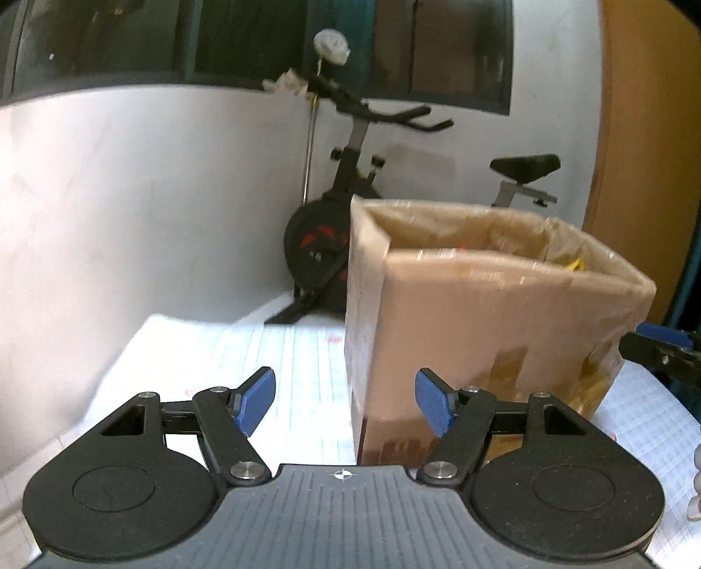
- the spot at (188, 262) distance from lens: 1.095 m
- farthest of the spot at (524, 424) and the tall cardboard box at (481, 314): the tall cardboard box at (481, 314)
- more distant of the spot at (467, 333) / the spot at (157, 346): the spot at (157, 346)
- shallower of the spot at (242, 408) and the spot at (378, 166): the spot at (242, 408)
